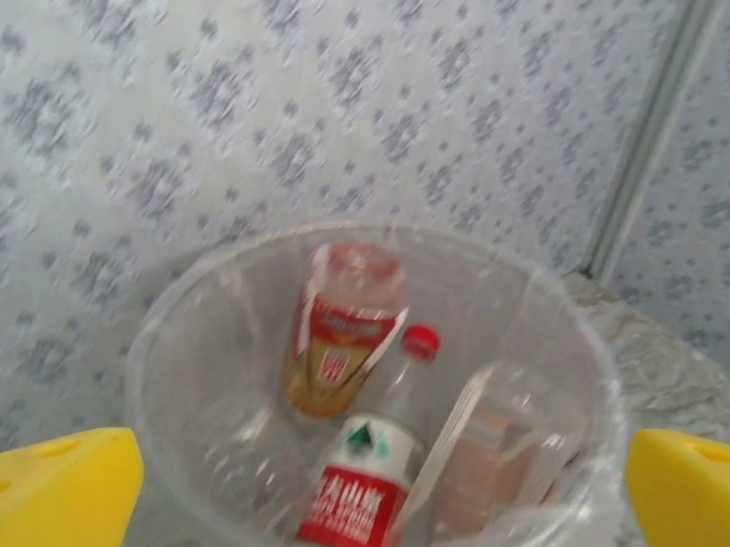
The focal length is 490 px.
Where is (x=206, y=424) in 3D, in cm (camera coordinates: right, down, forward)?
(-10.1, 9.6, 31.0)

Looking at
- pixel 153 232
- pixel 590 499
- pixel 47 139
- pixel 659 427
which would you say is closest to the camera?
pixel 590 499

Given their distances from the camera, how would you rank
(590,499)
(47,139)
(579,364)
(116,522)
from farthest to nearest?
(47,139)
(579,364)
(590,499)
(116,522)

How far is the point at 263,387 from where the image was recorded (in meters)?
0.40

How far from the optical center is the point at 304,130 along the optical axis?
0.42 metres

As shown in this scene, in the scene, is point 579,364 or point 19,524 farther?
point 579,364

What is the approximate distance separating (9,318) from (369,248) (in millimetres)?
281

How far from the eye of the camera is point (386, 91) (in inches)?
17.45

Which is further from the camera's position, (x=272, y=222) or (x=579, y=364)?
(x=272, y=222)

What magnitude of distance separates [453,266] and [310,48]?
205 millimetres

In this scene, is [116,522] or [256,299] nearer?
[116,522]

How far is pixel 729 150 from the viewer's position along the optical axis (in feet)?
2.04

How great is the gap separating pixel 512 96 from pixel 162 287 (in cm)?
41.1

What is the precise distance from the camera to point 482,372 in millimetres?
269

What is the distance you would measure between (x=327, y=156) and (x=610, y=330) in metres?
0.50

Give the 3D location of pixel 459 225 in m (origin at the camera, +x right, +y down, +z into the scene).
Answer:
(0.118, -0.060, 0.604)

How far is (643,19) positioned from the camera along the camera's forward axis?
579mm

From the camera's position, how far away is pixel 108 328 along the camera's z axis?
0.42 m

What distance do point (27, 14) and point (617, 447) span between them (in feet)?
1.30

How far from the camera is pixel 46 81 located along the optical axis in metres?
0.31

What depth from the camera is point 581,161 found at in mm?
672

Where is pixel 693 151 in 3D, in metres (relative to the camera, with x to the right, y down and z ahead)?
(0.455, -0.169, 0.659)

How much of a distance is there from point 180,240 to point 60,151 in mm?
111
